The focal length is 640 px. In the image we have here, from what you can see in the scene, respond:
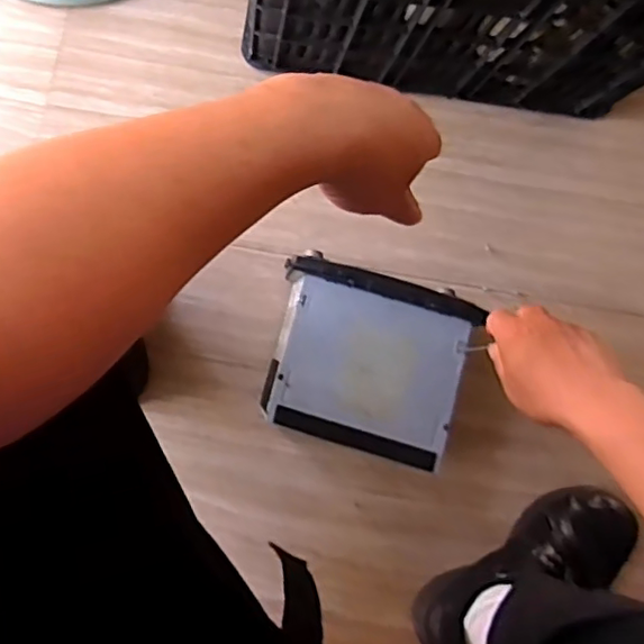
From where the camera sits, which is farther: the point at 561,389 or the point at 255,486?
the point at 255,486

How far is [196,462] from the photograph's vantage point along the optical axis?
2.450 feet

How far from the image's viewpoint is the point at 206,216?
0.24 m

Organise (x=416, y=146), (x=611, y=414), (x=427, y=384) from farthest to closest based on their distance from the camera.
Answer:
(x=427, y=384), (x=611, y=414), (x=416, y=146)

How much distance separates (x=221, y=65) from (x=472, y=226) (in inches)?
15.18

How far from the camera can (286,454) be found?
771mm

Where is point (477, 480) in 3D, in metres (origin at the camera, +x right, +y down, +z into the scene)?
(0.168, 0.173, 0.801)

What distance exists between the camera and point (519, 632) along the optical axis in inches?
27.07

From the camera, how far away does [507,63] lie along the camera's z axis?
74.9cm

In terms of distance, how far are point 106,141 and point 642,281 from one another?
80.3 centimetres

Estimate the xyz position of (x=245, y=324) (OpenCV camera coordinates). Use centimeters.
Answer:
(-9.5, 0.1, 77.8)

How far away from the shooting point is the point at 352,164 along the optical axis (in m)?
0.29

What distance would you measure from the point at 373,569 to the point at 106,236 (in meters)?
0.66

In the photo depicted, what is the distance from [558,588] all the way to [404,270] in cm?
35.5

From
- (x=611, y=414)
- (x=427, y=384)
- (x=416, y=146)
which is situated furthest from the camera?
(x=427, y=384)

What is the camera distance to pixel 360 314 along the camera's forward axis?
2.199 feet

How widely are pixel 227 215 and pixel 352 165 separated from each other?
0.246 ft

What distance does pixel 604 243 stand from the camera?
853 mm

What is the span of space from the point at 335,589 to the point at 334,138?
625 mm

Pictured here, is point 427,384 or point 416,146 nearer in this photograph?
point 416,146

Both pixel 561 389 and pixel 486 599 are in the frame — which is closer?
pixel 561 389

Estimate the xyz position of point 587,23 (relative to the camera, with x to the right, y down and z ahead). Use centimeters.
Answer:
(27.6, -31.7, 68.3)

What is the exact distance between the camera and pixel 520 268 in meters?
0.85
